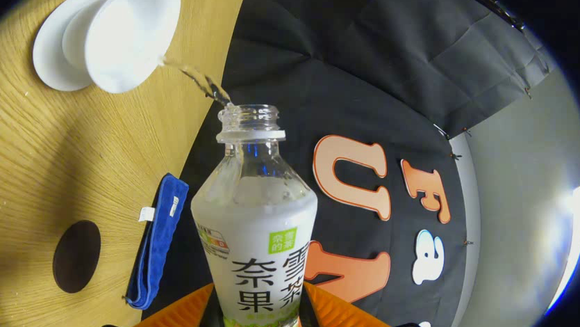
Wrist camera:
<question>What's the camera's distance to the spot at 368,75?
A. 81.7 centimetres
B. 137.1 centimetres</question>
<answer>A</answer>
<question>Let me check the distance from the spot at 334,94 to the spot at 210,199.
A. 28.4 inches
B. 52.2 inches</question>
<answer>A</answer>
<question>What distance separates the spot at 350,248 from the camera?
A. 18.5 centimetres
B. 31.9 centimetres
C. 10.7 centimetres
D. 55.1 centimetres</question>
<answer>D</answer>
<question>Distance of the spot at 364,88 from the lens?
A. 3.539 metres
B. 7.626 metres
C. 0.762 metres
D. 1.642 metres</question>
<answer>C</answer>
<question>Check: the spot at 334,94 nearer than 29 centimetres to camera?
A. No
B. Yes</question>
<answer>A</answer>
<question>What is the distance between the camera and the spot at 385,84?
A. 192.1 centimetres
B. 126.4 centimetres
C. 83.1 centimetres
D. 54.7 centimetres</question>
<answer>C</answer>
